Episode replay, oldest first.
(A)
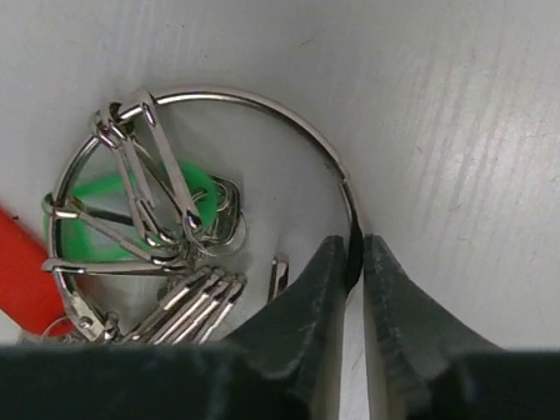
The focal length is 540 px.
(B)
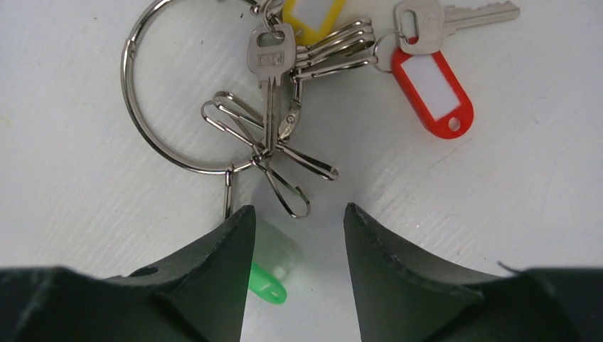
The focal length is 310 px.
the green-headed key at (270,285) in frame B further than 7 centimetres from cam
yes

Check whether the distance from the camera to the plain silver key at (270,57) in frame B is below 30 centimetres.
yes

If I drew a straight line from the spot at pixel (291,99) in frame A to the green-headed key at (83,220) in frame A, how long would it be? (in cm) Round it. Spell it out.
six centimetres

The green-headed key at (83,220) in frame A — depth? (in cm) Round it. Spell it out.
fifteen centimetres

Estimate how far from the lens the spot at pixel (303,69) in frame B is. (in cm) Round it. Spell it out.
fourteen centimetres

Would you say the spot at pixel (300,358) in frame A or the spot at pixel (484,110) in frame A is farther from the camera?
the spot at pixel (484,110) in frame A

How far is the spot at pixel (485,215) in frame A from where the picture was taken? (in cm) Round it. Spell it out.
fifteen centimetres

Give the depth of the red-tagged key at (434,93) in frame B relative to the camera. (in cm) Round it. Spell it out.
fourteen centimetres

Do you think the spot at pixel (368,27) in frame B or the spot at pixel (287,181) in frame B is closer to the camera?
the spot at pixel (368,27) in frame B

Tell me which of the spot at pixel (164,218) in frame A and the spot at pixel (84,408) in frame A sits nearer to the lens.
the spot at pixel (84,408) in frame A

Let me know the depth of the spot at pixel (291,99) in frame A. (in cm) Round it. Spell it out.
fourteen centimetres

